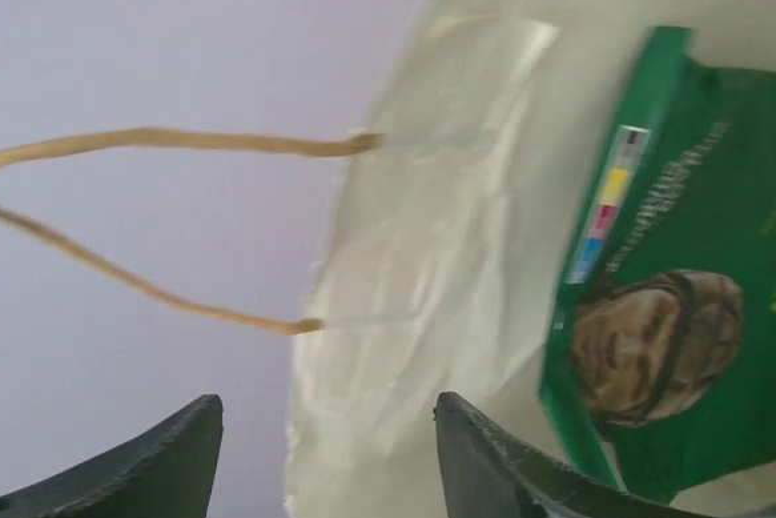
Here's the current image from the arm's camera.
1. Which way must you shift to be aligned with the green packet at <700, 207>: left or right?
Right.
2. How far must you still advance to be level with the green packet at <700, 207>, in centimetres?
7.9 centimetres.
